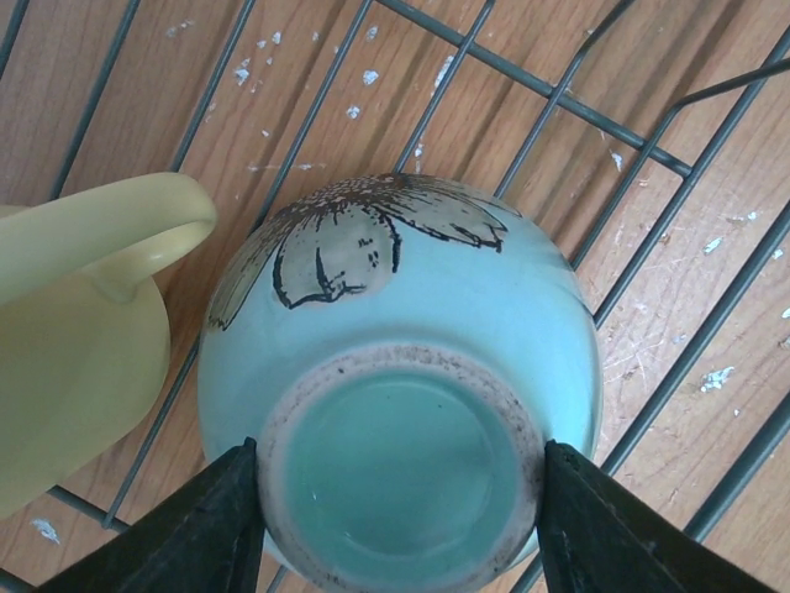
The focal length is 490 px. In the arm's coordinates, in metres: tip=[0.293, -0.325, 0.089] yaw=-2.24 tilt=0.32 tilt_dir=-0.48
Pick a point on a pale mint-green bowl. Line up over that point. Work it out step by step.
Pale mint-green bowl: pixel (399, 345)
Going straight down, the gripper lands at: (397, 474)
Error right in the image ≈ 0.001 m
Error up in the image ≈ 0.028 m
Image right, in the arm's axes = (cos(yaw), sin(yaw)) = (cos(-2.24), sin(-2.24)) = (-0.620, -0.784)
Image up, in the arm's axes = (-sin(yaw), cos(yaw)) = (0.784, -0.620)
Move = error right · image right + error up · image up = 0.001 · (-0.620, -0.784) + 0.028 · (0.784, -0.620) = (0.021, -0.018) m
Target = tip + move = (0.293, -0.325) + (0.021, -0.018) = (0.314, -0.343) m
Distance to move = √(0.021² + (-0.018)²) = 0.028 m
Lined up to begin with (within 0.02 m)? 0.028 ≥ 0.02, so no
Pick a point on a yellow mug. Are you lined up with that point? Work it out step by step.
Yellow mug: pixel (83, 315)
Going straight down, the gripper lands at: (397, 474)
Error right in the image ≈ -0.079 m
Error up in the image ≈ 0.028 m
Image right, in the arm's axes = (cos(yaw), sin(yaw)) = (cos(-2.24), sin(-2.24)) = (-0.620, -0.784)
Image up, in the arm's axes = (-sin(yaw), cos(yaw)) = (0.784, -0.620)
Move = error right · image right + error up · image up = -0.079 · (-0.620, -0.784) + 0.028 · (0.784, -0.620) = (0.071, 0.045) m
Target = tip + move = (0.293, -0.325) + (0.071, 0.045) = (0.364, -0.280) m
Distance to move = √(0.071² + 0.045²) = 0.084 m
Lined up (within 0.02 m)? 0.084 ≥ 0.02, so no
